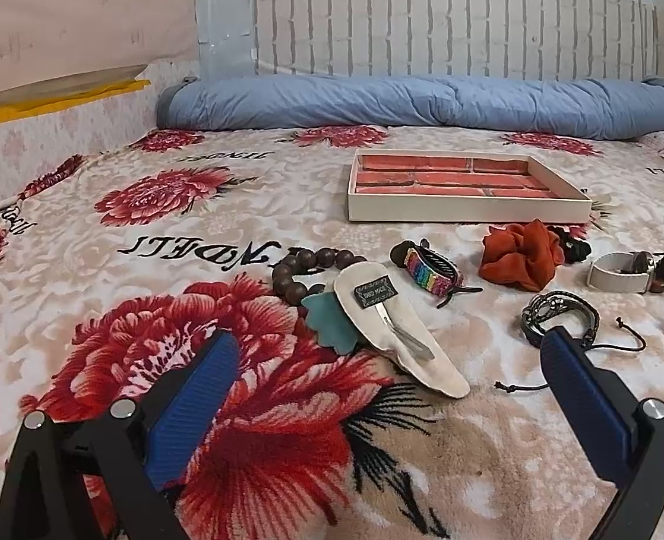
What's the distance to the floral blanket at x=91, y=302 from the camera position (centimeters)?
30.9
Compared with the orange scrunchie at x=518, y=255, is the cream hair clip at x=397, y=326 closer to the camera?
Yes.
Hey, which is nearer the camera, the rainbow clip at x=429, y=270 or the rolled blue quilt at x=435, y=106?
rainbow clip
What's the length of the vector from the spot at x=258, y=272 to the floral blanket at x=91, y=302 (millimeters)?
180
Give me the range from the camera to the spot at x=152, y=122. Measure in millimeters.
1112
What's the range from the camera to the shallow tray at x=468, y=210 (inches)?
16.6
